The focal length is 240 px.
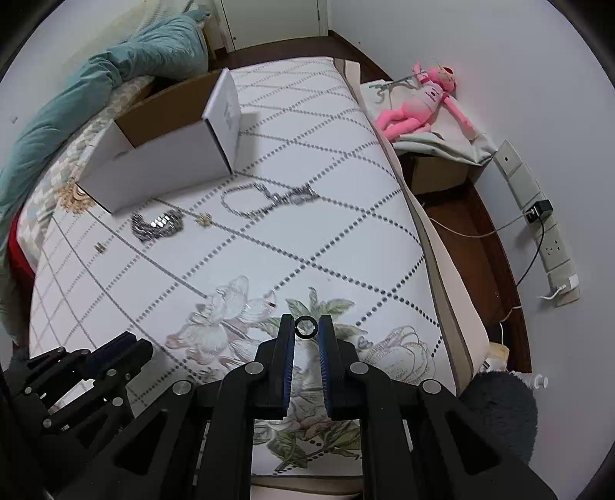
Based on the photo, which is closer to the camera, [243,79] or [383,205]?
[383,205]

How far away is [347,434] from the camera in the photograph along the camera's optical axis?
0.406ft

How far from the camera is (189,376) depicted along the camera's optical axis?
147 millimetres

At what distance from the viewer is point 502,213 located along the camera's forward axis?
0.49 metres

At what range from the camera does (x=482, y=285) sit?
1.840 feet

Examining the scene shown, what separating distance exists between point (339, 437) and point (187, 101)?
0.36 metres

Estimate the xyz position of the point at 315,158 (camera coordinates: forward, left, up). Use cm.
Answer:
(20.8, -0.9, 9.7)

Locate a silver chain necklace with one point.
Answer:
(268,200)

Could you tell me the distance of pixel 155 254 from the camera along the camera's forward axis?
0.612ft

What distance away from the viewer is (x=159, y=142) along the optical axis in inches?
5.96

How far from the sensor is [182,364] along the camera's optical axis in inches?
5.91

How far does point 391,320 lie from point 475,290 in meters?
0.60

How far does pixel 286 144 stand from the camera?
22.0 cm

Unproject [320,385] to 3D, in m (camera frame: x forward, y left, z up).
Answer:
(0.140, -0.010, -0.080)

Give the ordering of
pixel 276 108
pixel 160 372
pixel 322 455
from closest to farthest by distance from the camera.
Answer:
1. pixel 322 455
2. pixel 160 372
3. pixel 276 108

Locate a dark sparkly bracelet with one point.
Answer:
[157,227]

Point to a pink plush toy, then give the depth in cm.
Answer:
(423, 103), 52.7 cm

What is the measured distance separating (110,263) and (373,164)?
286 millimetres

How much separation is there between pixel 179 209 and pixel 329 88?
24.7 centimetres

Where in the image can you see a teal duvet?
(96,89)

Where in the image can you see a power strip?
[538,215]

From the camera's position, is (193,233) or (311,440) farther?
(193,233)
